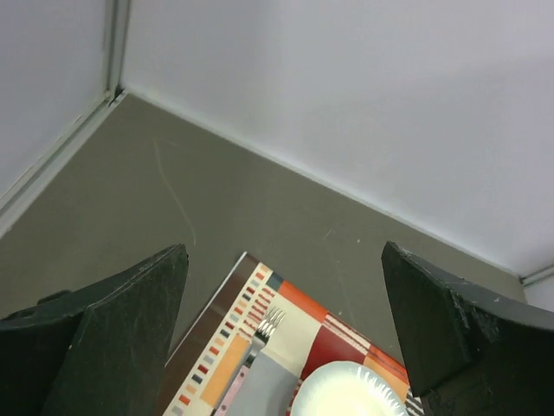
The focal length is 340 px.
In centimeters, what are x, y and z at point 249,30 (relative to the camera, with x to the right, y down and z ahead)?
(-5.7, -31.8, 60.2)

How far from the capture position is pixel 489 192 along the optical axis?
0.787m

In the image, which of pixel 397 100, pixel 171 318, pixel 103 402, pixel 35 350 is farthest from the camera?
pixel 397 100

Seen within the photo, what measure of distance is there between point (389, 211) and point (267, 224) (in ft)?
1.194

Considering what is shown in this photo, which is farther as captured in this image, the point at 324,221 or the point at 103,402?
the point at 324,221

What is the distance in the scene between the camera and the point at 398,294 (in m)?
0.128

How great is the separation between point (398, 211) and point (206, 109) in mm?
529

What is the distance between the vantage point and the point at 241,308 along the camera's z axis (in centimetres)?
52.5

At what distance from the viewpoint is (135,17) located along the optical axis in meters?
0.610

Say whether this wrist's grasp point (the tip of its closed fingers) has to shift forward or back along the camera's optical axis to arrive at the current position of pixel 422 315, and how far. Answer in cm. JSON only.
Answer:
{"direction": "back", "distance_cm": 4.4}

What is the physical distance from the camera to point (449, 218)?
0.864 m

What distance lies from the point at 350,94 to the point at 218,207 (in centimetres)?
33.7

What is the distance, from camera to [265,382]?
47.6 cm

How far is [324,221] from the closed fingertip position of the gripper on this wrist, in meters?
0.581

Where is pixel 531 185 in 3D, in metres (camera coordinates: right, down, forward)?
(0.567, -0.051, 0.757)

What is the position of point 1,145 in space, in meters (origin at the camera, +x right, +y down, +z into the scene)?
(-0.371, -0.084, 0.443)

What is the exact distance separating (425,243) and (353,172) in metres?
0.260

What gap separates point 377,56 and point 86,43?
496 millimetres

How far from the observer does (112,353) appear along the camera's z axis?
0.086 m

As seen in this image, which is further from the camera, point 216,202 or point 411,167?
point 411,167

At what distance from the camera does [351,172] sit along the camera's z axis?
2.619 ft

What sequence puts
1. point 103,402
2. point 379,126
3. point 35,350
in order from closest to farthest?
point 35,350
point 103,402
point 379,126

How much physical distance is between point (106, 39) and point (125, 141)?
0.186 meters

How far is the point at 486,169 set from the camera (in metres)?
0.742

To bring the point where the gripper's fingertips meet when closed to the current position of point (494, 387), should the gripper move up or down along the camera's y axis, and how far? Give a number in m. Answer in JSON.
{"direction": "down", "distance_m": 0.018}

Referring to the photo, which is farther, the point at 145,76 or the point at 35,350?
the point at 145,76

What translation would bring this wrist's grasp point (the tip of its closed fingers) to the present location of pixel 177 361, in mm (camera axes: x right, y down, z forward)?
(-138, 183, 294)
